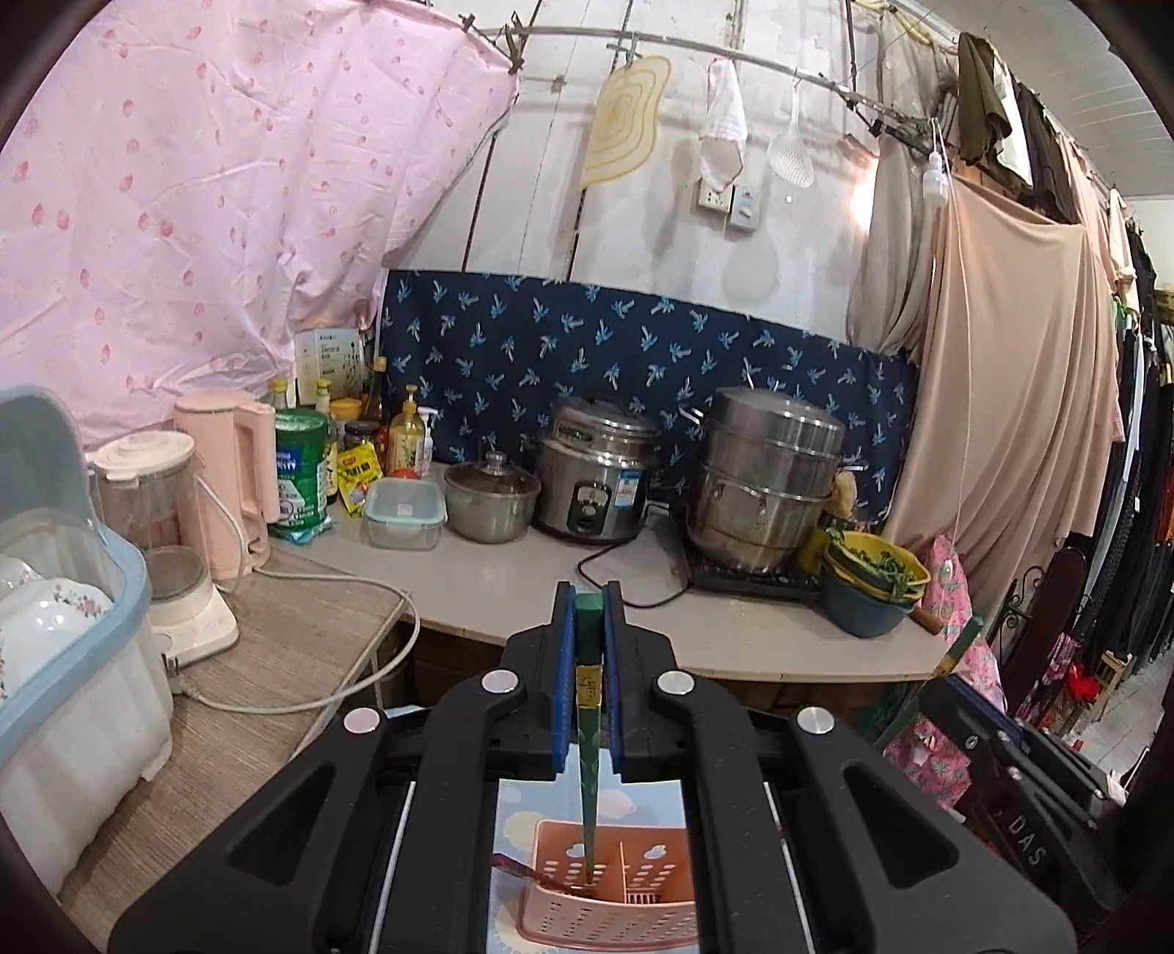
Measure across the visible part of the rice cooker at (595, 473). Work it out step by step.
Physical span ≈ 22.8 cm
Endpoints: (536, 462), (649, 483)
Span in pixels = sqrt((649 - 536)^2 + (483 - 462)^2) = 115 px
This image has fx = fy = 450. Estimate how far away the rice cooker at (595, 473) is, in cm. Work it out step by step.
Distance = focal length * physical span / span in pixels = 450 * 22.8 / 115 = 89.2 cm
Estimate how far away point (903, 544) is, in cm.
100.1
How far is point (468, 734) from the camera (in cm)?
6.1
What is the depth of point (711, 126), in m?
0.76
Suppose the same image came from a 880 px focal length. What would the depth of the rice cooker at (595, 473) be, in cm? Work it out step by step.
Distance = focal length * physical span / span in pixels = 880 * 22.8 / 115 = 174.5 cm
